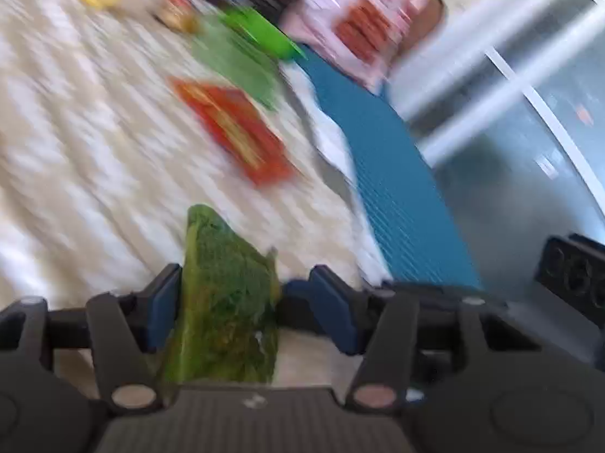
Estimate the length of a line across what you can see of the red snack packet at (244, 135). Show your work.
True span ≈ 8.2 cm
Endpoints: (203, 84), (280, 180)
Span in the image = sqrt((280 - 203)^2 + (180 - 84)^2) = 123 px
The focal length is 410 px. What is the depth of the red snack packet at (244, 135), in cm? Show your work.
Depth = focal length * true span / span in the image = 410 * 8.2 / 123 = 27.3 cm
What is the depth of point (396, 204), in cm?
40.6
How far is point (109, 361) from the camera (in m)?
0.07
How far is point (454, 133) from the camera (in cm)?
69.2
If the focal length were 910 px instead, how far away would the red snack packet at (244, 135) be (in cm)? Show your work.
Depth = focal length * true span / span in the image = 910 * 8.2 / 123 = 60.7 cm
